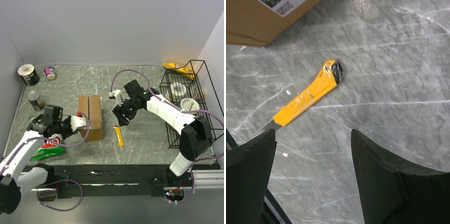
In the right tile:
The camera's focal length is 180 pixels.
> How far is the yellow knife at pixel (306, 99) laterally from where the fingertips are? Give it in centimeters.
left by 1.2 centimetres
> If we only count the gripper's forward direction, how far is the yellow knife at pixel (306, 99) from the fingertips? Give it in centimeters.
about 9.2 centimetres
